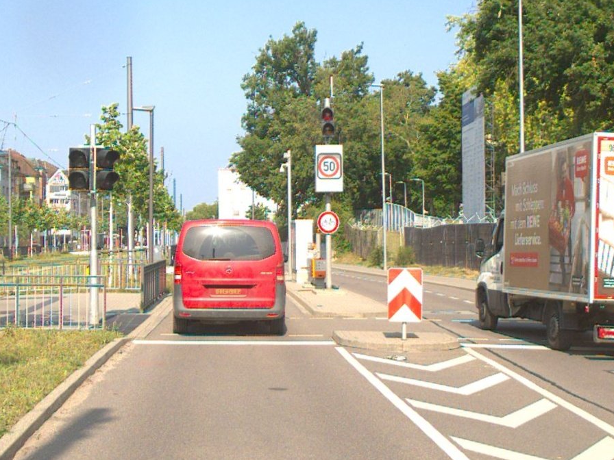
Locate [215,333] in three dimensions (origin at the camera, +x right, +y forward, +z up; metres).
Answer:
(-1.54, 18.60, -1.66)

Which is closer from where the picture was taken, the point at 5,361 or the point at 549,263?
the point at 5,361

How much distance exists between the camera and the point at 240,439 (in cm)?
849

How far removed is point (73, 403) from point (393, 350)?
268 inches

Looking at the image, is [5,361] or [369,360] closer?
[5,361]

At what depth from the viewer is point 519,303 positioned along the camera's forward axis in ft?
63.6

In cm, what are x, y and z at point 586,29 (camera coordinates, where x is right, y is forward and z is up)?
(1101, 4439, 754)

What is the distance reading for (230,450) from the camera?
805 centimetres

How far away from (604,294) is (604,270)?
30cm

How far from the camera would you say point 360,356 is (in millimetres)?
15129

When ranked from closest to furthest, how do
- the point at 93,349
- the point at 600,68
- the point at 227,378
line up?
1. the point at 227,378
2. the point at 93,349
3. the point at 600,68

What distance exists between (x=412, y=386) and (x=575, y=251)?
5106mm

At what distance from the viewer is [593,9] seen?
44540 mm

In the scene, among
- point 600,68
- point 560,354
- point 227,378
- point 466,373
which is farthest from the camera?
point 600,68

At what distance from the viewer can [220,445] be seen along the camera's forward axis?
818 centimetres

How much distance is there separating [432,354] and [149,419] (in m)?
7.18

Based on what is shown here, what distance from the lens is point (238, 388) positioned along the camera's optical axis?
11.6m

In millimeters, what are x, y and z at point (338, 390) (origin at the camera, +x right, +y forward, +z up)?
(327, 11595, -1600)

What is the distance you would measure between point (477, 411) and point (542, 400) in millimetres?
1091

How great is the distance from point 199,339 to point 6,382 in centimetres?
673

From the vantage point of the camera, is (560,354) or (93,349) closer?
(93,349)

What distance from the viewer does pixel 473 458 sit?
8.02m

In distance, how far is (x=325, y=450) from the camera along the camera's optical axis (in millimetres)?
8199
